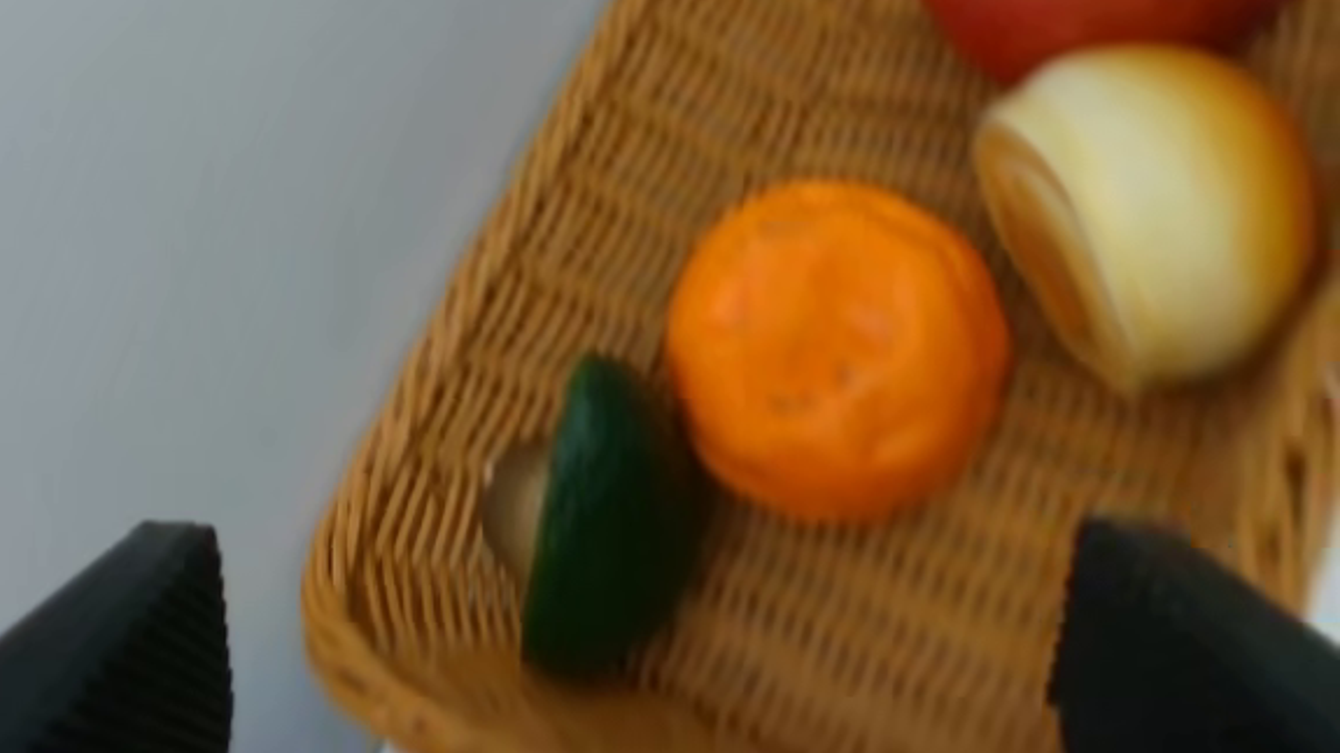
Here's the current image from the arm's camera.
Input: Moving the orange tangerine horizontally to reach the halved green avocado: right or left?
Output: left
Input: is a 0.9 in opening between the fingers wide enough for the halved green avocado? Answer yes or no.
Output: no
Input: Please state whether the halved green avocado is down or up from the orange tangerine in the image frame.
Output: down
